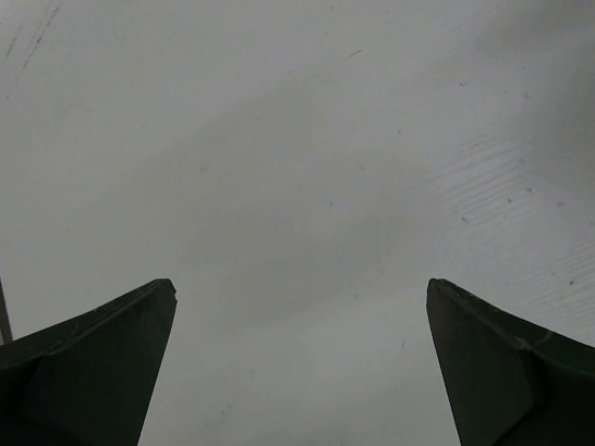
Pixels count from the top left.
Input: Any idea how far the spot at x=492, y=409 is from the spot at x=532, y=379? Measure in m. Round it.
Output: 0.02
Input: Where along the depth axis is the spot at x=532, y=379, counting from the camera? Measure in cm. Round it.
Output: 8
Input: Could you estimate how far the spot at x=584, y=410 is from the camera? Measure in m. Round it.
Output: 0.06
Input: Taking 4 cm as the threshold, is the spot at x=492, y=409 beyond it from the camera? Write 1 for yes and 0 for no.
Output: 1
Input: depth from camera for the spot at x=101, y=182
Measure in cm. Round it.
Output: 39
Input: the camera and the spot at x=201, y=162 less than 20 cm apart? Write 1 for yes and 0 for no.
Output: 0
